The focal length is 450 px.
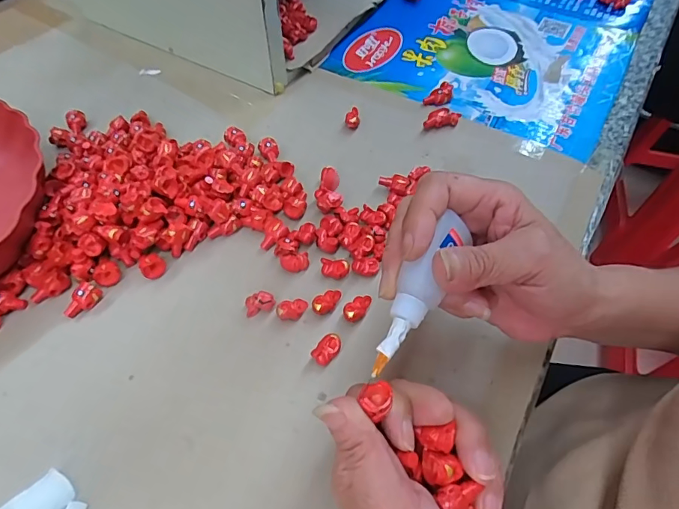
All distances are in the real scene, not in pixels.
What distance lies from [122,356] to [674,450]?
1.044 ft

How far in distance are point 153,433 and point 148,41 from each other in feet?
1.432

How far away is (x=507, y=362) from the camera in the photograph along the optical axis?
30.6 cm

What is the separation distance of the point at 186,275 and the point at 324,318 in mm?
112

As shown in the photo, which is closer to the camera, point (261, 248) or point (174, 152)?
point (261, 248)

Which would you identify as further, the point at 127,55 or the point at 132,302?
the point at 127,55

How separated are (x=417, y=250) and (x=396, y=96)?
289 millimetres

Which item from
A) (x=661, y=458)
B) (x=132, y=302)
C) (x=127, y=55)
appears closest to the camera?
(x=661, y=458)

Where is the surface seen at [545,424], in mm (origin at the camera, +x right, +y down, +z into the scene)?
(158, 130, 349)

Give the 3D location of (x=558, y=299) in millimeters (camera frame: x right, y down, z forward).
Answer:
(111, 22, 227)

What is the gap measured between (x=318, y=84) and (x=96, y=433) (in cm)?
36.7

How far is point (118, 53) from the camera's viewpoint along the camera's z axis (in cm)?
52.6

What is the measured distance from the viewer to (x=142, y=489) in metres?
0.258

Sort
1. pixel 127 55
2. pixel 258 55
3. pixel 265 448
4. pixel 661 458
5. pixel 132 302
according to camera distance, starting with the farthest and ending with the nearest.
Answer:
pixel 127 55, pixel 258 55, pixel 132 302, pixel 265 448, pixel 661 458

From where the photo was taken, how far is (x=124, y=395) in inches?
11.33

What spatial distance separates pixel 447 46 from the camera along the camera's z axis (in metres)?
0.508

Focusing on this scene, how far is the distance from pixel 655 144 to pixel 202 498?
55.39 inches

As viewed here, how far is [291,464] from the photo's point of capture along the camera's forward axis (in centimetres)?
26.6

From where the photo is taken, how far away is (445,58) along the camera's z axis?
1.626ft

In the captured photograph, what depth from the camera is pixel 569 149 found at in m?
0.414

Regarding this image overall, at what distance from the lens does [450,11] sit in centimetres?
54.5

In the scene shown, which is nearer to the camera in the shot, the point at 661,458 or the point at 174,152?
the point at 661,458

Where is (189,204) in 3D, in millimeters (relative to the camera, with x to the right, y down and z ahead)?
(-113, -38, 342)
